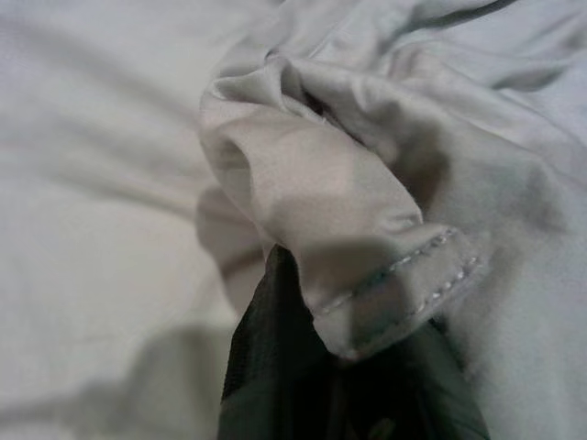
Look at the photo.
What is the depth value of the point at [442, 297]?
about 6.2 cm
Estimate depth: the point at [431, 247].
about 6.4 cm
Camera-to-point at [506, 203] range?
about 7.9 cm
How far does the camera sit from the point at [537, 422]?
about 6.2 cm
